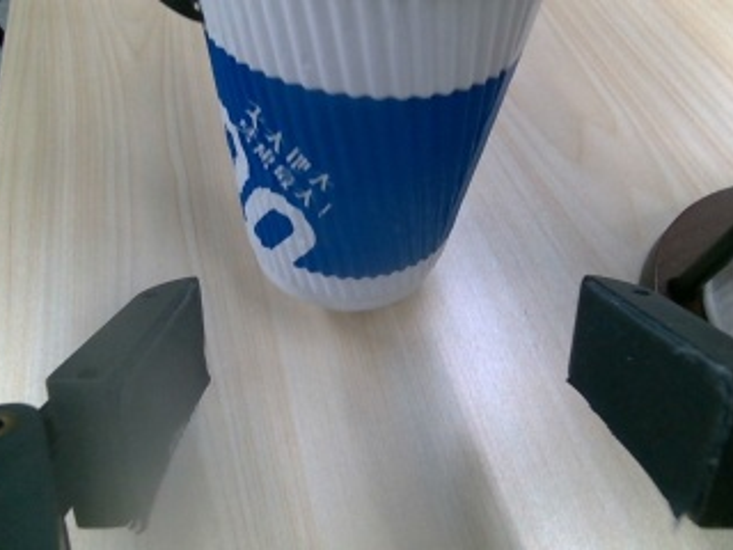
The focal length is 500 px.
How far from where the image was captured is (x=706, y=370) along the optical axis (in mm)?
68

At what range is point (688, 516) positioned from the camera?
2.84 inches

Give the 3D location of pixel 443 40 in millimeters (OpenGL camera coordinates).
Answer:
(11, 34, -72)

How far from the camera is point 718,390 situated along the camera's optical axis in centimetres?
6.6

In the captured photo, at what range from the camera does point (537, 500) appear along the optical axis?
5.52 inches

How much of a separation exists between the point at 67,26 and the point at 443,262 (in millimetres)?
240

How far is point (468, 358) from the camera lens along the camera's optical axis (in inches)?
6.33

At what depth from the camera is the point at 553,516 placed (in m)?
0.138

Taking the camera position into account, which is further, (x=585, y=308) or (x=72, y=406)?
(x=585, y=308)

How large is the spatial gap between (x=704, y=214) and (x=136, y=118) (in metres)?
0.228

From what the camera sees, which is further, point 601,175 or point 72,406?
point 601,175

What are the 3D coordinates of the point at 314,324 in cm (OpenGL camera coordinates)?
(-1.8, -1.7, -16.7)

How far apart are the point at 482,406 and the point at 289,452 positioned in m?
0.060

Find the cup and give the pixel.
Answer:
[363, 147]

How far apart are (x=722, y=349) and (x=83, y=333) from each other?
0.176 metres

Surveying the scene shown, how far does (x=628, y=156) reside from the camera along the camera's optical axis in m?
0.200

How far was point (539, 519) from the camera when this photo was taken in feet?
0.452

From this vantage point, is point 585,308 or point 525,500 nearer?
point 585,308
